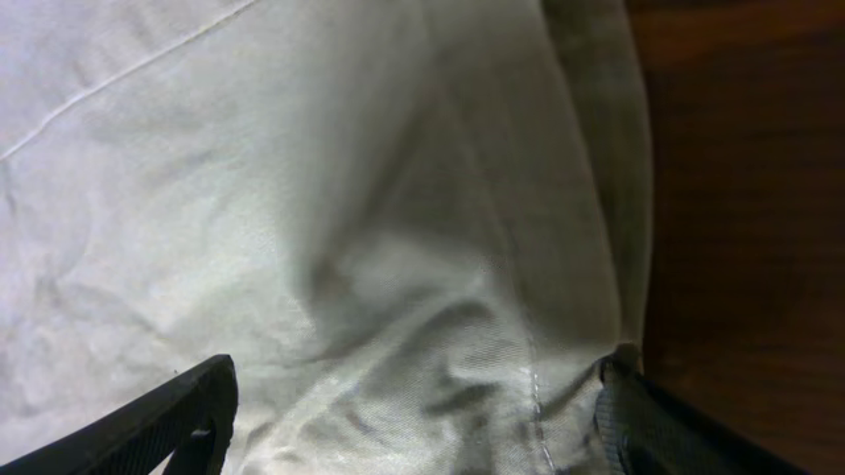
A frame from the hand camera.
Input: wrist camera: gripper needs up or down to point at the cloth @ column 324, row 182?
Output: up
Input: to reach the cloth @ column 324, row 182 do the jaws go right?
Output: No
Input: Camera distance of the cloth @ column 324, row 182 (centimetres)? Number only.
Output: 11
